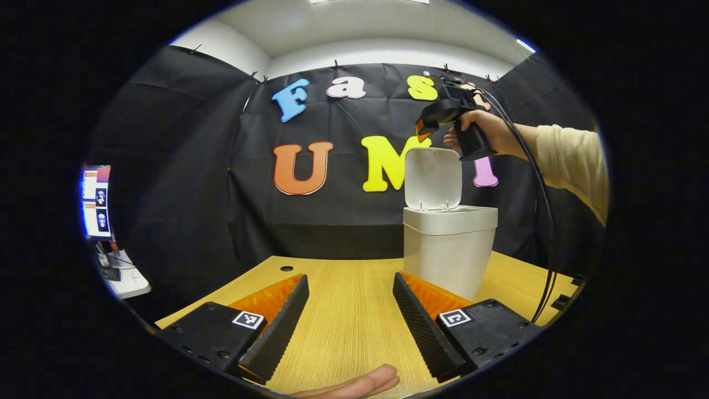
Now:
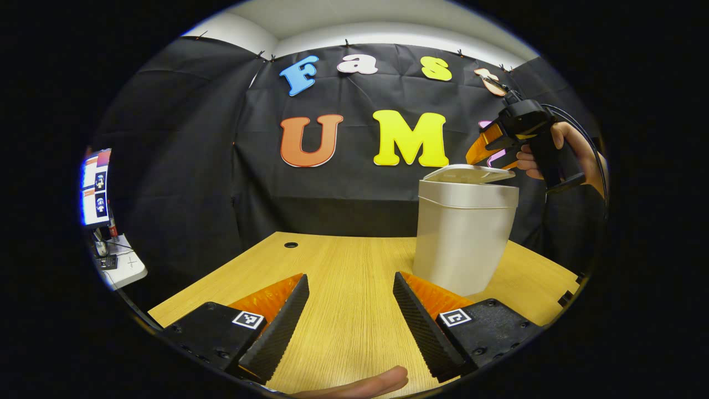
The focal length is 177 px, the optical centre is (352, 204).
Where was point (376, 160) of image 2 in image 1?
[366, 187]
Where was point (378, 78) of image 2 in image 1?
[365, 103]
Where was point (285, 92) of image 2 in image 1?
[277, 118]
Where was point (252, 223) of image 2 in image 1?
[249, 248]
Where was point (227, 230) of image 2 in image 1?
[224, 254]
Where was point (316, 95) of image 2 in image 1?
[306, 121]
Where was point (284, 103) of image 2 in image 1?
[277, 130]
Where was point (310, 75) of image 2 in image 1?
[301, 100]
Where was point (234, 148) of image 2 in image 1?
[229, 174]
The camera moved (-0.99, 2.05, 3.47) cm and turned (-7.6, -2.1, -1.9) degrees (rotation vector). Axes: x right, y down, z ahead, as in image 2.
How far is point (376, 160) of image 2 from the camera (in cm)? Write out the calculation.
Match in image 1: (366, 187)
Lens distortion: too large to triangulate
Depth by eye ≈ 69.7 cm
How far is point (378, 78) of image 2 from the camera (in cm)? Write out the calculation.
Match in image 1: (365, 103)
Lens distortion: too large to triangulate
Depth by eye ≈ 66.0 cm
